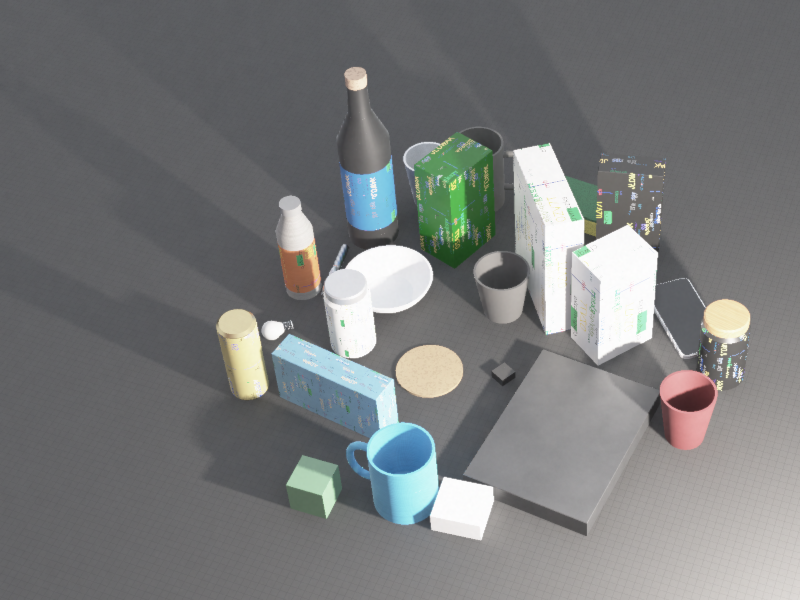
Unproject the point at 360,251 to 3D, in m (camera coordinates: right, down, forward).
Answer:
(-0.059, -0.073, 2.255)

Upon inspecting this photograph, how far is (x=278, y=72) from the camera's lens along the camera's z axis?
2.573 m

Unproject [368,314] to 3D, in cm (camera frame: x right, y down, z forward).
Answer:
(-4.3, 2.0, 205.9)

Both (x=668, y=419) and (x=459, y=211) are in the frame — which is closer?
(x=668, y=419)

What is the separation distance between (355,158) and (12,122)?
72.0 cm

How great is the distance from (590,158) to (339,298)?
55.7 centimetres

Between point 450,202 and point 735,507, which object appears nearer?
point 735,507

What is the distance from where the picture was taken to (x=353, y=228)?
7.346 ft

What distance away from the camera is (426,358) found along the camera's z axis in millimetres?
2092

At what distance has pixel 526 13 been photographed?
2639 millimetres

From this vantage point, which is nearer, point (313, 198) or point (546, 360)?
point (546, 360)

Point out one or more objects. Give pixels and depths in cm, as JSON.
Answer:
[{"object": "bottle", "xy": [366, 169], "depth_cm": 214.0}, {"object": "can", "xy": [242, 354], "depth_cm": 199.5}]

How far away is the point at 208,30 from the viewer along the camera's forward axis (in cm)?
267.2

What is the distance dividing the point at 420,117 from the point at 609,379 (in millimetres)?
655

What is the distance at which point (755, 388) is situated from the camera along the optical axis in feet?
6.620

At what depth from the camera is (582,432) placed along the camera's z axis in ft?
6.402

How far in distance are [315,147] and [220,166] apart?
0.155 m

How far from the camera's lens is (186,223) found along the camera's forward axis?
7.629 feet
